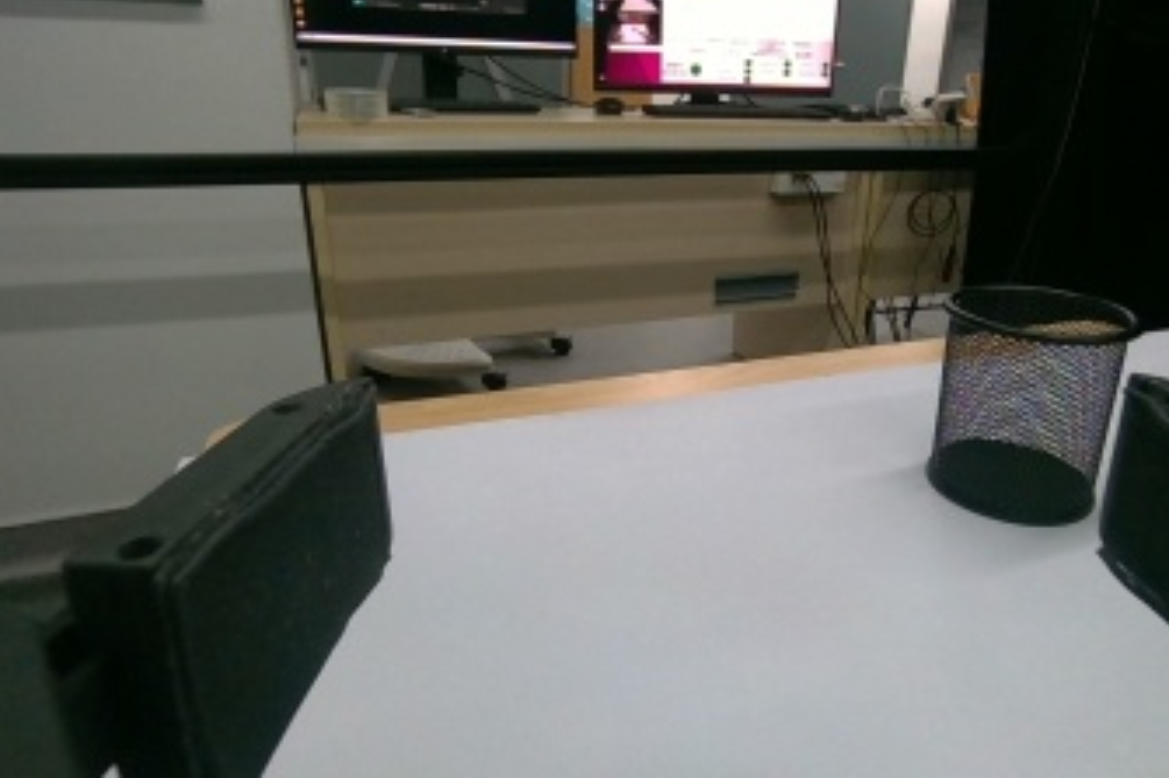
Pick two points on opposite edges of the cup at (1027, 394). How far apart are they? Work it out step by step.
True size ≈ 12.2 cm
Edges: (1002, 521), (1048, 292)
Size in the image = sqrt((1048 - 1002)^2 + (521 - 292)^2) = 234 px
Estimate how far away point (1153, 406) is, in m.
0.08
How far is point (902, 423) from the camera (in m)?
0.47
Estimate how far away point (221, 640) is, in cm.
6.0
